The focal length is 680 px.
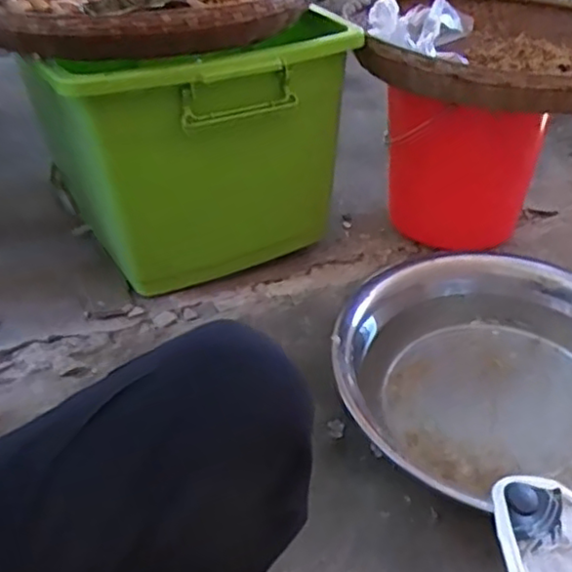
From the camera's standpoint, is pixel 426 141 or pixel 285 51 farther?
pixel 426 141

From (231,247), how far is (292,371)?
65.7cm

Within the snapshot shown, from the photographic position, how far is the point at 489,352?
0.914 m

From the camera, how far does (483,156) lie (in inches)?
43.56

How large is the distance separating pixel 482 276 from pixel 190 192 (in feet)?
1.436

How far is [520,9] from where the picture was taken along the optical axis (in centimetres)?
127.3

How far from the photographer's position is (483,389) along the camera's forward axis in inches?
34.30

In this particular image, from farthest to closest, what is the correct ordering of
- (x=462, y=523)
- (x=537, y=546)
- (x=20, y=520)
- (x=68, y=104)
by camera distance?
1. (x=68, y=104)
2. (x=462, y=523)
3. (x=537, y=546)
4. (x=20, y=520)

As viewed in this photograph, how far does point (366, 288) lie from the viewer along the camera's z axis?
3.067 ft

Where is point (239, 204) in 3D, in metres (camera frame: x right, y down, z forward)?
(-0.067, -0.122, 1.028)

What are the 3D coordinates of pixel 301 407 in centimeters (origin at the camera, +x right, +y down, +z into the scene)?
(1.0, 7.6, 43.0)

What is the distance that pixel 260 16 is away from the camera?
34.21 inches

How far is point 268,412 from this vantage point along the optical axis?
1.397ft

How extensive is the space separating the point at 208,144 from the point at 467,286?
0.418m

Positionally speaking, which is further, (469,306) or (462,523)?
(469,306)

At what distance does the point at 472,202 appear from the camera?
116.9 cm

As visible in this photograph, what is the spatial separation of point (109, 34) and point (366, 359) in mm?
499

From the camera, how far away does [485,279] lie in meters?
0.978

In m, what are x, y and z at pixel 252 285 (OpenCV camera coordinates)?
(-0.052, -0.001, 1.105)

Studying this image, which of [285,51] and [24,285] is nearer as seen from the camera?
[285,51]

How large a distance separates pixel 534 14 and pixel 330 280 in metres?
0.671

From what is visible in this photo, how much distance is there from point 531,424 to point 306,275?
0.455 metres

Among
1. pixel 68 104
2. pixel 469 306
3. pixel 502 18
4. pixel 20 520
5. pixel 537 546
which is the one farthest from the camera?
pixel 502 18
